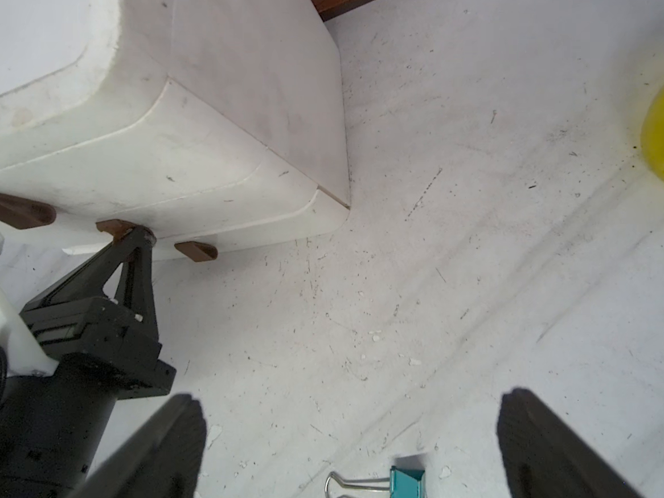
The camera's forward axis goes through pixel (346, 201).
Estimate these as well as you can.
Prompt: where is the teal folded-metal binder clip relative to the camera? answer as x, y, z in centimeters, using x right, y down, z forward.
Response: (4.5, 20.4, 27.8)

